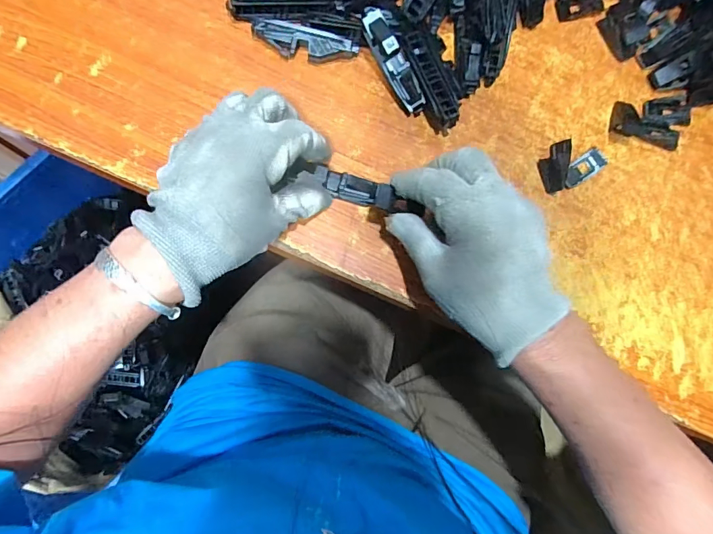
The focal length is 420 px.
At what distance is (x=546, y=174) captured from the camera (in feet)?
1.185

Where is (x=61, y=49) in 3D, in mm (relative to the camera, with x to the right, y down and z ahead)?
(-225, -164, 317)

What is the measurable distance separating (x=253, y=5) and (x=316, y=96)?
3.25 inches

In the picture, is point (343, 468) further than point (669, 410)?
No

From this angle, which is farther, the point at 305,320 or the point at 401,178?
the point at 305,320

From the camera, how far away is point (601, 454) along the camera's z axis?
251 mm

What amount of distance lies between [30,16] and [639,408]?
0.503m

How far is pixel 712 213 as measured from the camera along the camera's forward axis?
0.378 m

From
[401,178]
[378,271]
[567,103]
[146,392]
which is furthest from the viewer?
[146,392]

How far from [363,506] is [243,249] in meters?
0.189

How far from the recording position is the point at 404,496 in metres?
0.306

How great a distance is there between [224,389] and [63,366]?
16.9cm

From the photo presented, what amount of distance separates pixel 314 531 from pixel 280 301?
0.226 metres

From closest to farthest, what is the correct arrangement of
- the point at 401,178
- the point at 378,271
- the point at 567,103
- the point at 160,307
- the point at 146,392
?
the point at 160,307, the point at 401,178, the point at 378,271, the point at 567,103, the point at 146,392

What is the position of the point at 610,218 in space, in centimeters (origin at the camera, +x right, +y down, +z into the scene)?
(21.0, -3.9, 36.4)

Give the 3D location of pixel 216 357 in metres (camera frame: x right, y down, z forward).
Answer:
(-0.146, 0.094, 0.418)

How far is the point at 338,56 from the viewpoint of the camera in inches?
13.56

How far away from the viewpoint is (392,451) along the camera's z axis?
1.188 ft

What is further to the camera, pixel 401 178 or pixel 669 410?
pixel 669 410

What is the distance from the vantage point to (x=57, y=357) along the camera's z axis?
0.746 feet

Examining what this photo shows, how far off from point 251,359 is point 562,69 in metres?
0.381

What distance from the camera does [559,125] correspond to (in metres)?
0.371

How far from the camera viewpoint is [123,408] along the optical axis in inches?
24.68
